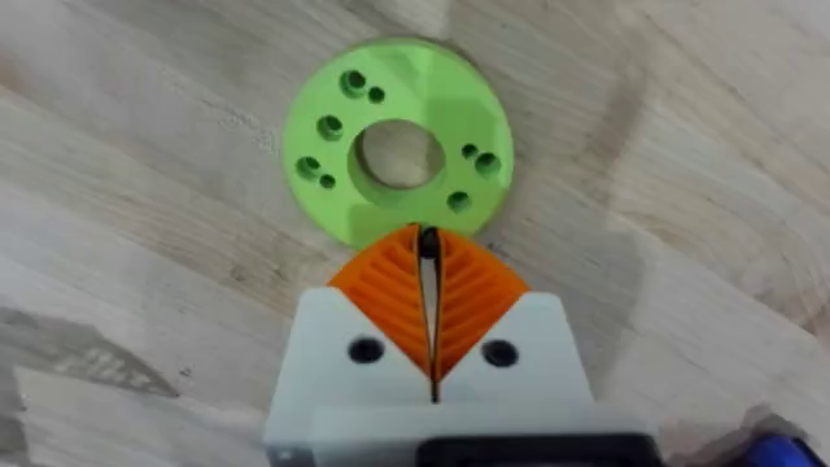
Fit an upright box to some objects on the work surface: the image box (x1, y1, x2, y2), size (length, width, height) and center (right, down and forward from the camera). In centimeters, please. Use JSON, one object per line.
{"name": "green ring", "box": [281, 39, 514, 248], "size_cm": [7.9, 7.2, 3.3], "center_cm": [-0.5, -3.6, 17.9]}

